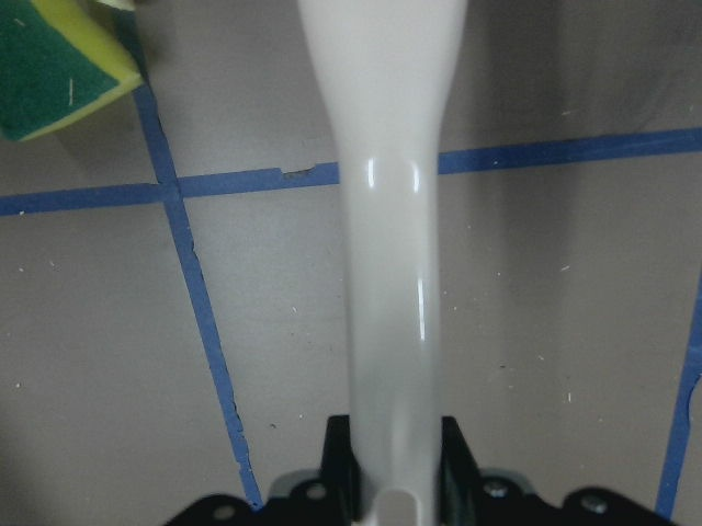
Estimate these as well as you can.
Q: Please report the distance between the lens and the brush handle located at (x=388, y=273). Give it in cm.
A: 11.5 cm or so.
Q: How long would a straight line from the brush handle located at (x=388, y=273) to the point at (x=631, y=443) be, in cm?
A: Around 23.4 cm.
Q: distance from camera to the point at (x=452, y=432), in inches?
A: It's 5.7 in away.
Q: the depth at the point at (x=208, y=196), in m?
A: 0.238 m.
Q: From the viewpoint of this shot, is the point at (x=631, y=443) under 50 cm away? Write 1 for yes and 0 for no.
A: 1
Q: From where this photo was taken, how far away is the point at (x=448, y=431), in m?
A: Depth: 0.145 m.
